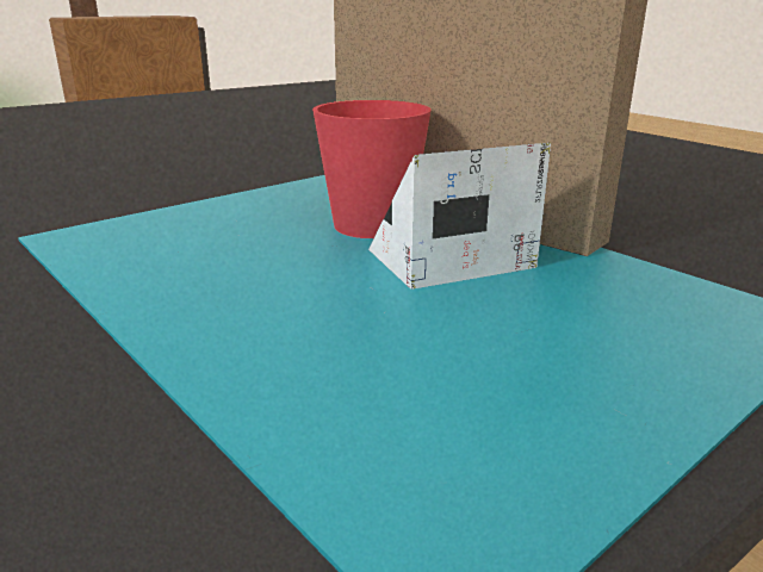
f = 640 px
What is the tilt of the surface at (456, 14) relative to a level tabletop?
90°

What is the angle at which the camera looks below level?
25°

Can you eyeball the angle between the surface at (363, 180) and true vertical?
8°

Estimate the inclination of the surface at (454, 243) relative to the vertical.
0°

